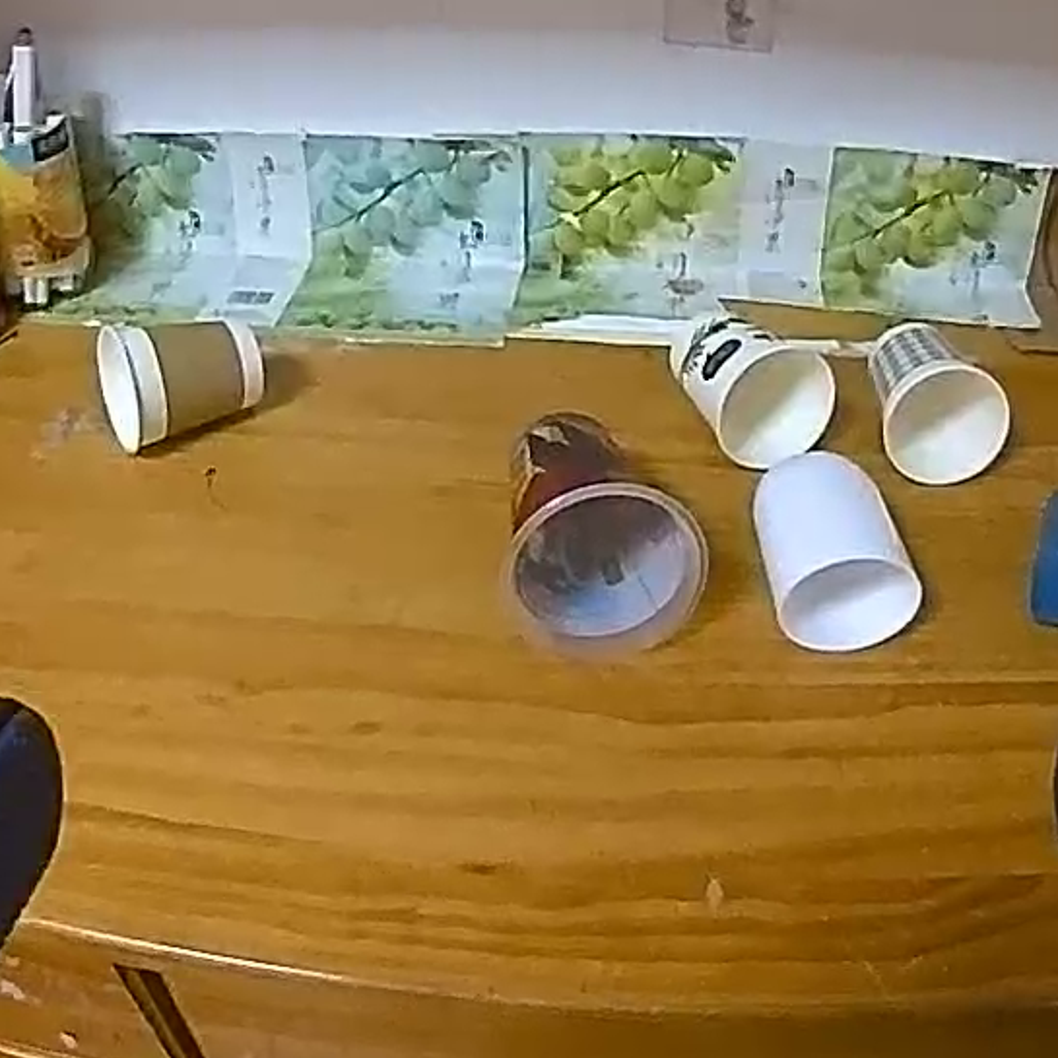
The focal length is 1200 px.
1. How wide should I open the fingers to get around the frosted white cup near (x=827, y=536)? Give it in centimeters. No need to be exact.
6 centimeters, roughly.
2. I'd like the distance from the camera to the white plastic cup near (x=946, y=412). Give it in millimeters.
632 millimeters, roughly.
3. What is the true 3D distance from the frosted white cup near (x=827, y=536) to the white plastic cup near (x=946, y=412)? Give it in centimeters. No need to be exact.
roughly 15 centimeters
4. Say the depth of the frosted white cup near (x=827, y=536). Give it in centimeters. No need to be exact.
Close to 52 centimeters.
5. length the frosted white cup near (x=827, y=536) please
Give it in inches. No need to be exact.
Roughly 4 inches at its longest.
